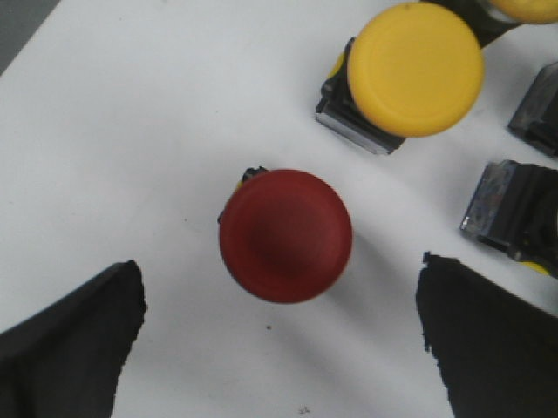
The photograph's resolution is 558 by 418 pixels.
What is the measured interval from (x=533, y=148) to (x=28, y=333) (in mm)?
208

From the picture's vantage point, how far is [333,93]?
156 mm

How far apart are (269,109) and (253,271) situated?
0.095m

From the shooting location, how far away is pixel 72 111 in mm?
191

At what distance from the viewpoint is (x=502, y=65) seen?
198 millimetres

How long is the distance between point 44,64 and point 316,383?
0.188 metres

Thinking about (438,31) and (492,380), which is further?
(438,31)

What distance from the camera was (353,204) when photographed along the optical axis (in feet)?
0.643

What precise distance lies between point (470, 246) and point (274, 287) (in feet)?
0.388

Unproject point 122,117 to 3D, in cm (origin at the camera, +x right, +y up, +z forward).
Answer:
(-7.0, 3.2, 19.2)

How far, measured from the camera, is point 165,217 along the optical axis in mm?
193

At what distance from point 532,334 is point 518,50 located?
6.62 inches

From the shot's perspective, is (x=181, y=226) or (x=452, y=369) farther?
(x=181, y=226)

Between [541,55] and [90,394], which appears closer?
[90,394]

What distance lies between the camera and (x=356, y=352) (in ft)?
0.643

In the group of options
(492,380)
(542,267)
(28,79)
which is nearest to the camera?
(492,380)

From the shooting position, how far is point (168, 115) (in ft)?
0.632

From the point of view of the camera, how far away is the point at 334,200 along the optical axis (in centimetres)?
12.1

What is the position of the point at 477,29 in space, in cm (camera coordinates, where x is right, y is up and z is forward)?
(7.0, 5.7, 15.2)

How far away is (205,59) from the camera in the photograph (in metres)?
0.193

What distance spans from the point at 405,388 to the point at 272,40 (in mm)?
170

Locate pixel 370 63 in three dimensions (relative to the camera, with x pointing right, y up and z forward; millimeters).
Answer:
(26, 36, 120)

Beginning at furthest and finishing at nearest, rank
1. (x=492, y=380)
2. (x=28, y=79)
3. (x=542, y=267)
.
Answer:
(x=28, y=79), (x=542, y=267), (x=492, y=380)
